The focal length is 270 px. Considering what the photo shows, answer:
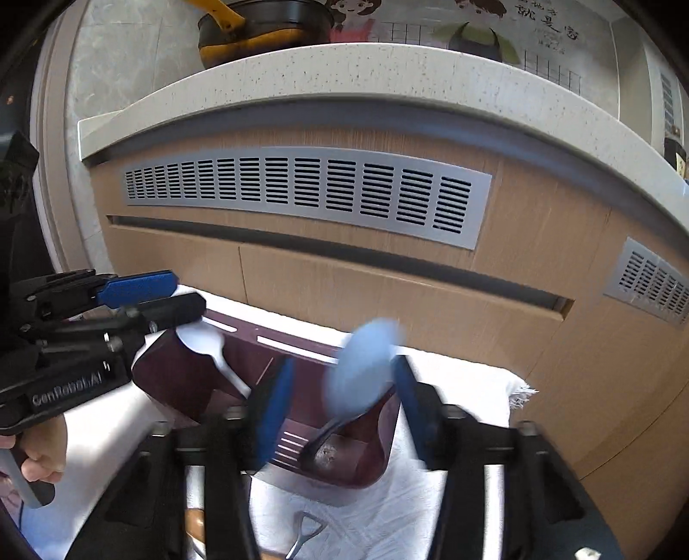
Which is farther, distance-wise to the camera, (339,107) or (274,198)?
(274,198)

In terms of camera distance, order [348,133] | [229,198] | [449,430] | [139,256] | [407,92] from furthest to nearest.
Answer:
1. [139,256]
2. [229,198]
3. [348,133]
4. [407,92]
5. [449,430]

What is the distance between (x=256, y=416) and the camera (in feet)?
0.261

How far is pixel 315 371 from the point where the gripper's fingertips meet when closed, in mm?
58

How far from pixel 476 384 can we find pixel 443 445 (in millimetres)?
252

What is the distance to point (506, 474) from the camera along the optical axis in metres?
0.058

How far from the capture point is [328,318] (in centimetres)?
35.2

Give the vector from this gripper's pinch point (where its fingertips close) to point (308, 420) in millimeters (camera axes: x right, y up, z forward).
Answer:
(-34, -84, 98)

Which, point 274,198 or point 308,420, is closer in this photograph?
point 308,420

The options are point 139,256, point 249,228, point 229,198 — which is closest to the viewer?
point 229,198

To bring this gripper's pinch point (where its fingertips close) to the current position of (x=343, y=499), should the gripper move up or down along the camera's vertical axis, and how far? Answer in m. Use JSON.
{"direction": "down", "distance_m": 0.122}

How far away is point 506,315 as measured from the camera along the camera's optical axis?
0.266 m

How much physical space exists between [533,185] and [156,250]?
0.572 metres

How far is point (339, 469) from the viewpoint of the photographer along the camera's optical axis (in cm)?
20.2

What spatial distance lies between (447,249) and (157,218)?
1.446 ft

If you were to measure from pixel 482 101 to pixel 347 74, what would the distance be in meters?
0.114

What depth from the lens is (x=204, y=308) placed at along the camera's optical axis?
13.9cm

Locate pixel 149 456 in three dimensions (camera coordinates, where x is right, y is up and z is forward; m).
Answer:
(-0.060, -0.050, 0.053)

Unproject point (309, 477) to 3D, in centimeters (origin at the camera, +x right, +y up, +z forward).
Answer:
(-1.7, -9.7, 11.4)

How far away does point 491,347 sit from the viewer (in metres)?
0.294

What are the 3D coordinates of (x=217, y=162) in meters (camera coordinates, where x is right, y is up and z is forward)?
(-0.156, 0.161, 0.274)

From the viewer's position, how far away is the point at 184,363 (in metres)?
0.200

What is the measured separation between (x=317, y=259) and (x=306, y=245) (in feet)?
0.072

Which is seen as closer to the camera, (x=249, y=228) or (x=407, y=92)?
(x=407, y=92)

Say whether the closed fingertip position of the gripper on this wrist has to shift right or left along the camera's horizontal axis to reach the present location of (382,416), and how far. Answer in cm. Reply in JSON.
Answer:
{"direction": "right", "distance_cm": 2.2}

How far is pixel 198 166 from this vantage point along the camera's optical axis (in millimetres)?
285
